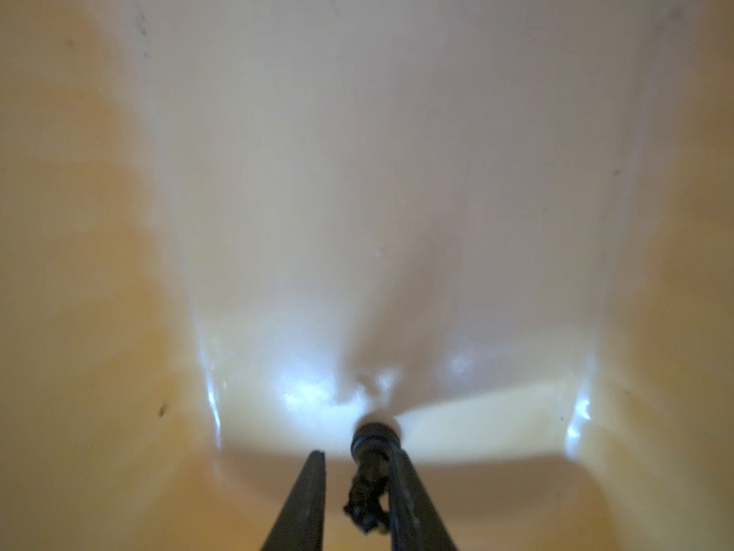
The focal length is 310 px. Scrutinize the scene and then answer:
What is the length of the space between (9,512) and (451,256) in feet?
0.371

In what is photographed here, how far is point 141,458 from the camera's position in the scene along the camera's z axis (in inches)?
3.48

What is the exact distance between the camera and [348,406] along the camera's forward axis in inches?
4.24

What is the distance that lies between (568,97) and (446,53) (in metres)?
0.031

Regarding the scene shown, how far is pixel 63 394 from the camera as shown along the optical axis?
6.7 centimetres

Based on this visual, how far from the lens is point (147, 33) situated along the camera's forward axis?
3.17 inches

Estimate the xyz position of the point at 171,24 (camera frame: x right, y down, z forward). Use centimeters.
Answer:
(-5.0, -5.9, 8.0)

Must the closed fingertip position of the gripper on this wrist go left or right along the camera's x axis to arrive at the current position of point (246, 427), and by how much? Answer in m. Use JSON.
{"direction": "left", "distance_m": 0.042}

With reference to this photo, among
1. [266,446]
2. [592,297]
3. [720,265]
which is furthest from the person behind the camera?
[266,446]

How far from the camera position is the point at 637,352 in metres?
0.089

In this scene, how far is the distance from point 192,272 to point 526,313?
0.105 metres

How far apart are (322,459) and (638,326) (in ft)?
0.311

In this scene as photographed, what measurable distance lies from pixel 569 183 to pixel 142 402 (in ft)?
0.439

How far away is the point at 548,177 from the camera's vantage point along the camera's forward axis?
0.084 meters

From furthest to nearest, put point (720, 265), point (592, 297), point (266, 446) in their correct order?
point (266, 446) > point (592, 297) > point (720, 265)

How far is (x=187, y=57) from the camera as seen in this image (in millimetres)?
81

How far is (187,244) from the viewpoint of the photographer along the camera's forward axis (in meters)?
0.095

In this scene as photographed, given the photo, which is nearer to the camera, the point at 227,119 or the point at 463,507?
the point at 227,119

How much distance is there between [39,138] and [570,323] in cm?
14.0

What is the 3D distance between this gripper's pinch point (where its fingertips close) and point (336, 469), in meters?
0.030

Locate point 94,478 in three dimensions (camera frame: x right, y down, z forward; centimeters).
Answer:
(-7.0, 4.9, 7.4)

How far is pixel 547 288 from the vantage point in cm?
9.2

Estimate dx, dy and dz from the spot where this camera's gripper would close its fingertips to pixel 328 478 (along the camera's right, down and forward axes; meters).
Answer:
(-0.011, 0.019, 0.025)

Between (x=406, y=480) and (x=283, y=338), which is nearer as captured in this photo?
(x=406, y=480)

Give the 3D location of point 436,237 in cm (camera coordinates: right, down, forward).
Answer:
(2.0, -1.0, 9.0)

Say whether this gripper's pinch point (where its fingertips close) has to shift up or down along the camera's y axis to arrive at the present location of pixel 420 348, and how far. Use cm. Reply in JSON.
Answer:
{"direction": "up", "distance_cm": 3.3}
